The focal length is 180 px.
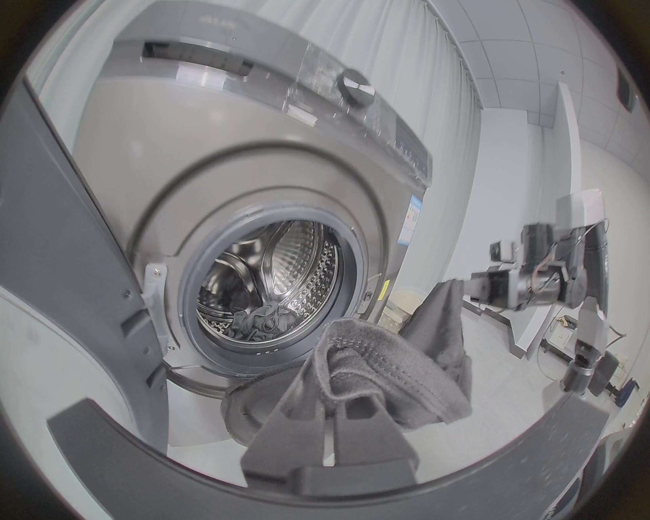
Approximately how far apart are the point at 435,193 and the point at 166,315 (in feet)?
5.552

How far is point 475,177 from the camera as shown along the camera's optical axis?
5.918 feet

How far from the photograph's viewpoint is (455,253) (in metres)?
2.073

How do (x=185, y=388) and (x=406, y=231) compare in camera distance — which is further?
(x=406, y=231)

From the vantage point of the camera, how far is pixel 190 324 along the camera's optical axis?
18.7 cm

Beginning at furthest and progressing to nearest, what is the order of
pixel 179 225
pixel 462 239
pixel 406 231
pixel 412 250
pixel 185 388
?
pixel 462 239, pixel 412 250, pixel 406 231, pixel 185 388, pixel 179 225

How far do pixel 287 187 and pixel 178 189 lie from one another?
123 millimetres

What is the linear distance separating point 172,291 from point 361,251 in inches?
11.86

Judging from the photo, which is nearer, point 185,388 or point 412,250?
point 185,388

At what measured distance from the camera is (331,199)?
251 mm

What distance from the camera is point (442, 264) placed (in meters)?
1.988

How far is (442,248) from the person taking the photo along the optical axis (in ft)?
5.887

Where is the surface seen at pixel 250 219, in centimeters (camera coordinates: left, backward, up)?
(8.4, -18.8, 4.6)

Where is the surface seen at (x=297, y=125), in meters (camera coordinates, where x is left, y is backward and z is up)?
(0.031, -0.169, 0.153)

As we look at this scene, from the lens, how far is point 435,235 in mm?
1548

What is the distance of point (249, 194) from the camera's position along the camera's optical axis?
18.4 centimetres

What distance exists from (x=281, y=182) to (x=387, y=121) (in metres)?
0.209

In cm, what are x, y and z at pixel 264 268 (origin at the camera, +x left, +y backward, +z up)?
(18.8, -53.4, -3.0)

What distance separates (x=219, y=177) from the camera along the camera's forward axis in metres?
0.157

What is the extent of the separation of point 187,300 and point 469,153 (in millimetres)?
2640

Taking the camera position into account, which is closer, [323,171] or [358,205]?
[323,171]

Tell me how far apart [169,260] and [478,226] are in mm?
2790

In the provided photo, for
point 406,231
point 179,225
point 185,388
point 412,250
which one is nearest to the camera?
point 179,225
